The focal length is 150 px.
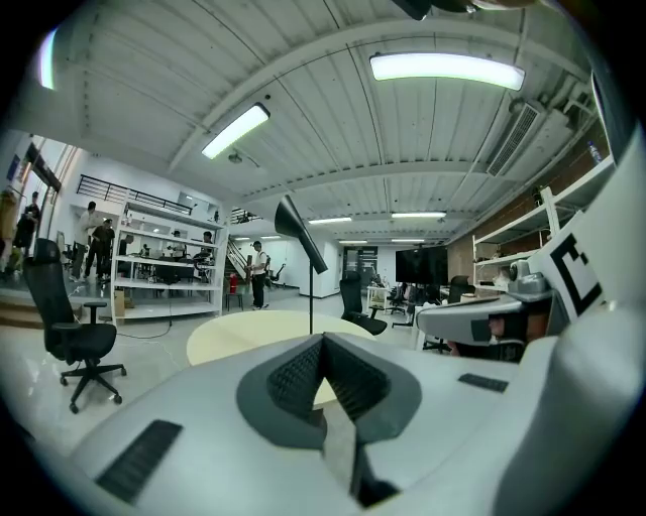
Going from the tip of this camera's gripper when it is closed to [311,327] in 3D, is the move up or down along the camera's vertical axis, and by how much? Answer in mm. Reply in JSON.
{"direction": "down", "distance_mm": 212}

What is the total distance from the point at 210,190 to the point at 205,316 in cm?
279.3

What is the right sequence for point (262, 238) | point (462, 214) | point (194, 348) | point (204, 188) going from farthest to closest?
point (262, 238) → point (462, 214) → point (204, 188) → point (194, 348)

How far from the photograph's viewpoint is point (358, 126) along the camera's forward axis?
1.571 m

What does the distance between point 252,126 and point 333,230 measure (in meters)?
4.486

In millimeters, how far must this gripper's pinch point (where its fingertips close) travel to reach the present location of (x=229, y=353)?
685

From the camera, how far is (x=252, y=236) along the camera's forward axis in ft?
19.845

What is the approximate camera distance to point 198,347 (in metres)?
0.503

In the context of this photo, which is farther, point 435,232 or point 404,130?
point 435,232

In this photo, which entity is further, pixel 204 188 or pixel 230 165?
pixel 204 188

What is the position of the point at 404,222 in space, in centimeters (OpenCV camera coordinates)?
(258.4, -116.7, 452.2)

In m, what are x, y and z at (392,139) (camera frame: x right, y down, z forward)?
(0.950, -1.653, 1.707)

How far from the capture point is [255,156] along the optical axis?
2.219 meters

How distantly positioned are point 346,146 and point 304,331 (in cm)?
241.6

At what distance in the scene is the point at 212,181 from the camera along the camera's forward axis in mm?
2880

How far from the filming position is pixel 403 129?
4.907ft

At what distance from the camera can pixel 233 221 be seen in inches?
242.05

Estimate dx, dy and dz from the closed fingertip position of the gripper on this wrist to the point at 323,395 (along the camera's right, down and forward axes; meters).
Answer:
(-0.008, 0.380, 0.279)

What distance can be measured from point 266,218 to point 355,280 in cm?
365.7

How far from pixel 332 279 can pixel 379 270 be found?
5.684 feet

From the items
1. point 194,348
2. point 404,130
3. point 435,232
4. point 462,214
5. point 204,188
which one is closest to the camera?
point 194,348

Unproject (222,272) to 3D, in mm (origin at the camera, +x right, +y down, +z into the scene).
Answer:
(-2237, 314, 3047)

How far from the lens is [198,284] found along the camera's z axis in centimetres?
264.6

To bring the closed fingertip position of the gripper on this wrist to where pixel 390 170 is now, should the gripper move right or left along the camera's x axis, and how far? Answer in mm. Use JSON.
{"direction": "right", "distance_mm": 1086}

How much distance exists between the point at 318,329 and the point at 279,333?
272 millimetres

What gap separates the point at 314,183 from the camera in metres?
2.772

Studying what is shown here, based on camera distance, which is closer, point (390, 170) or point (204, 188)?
point (390, 170)
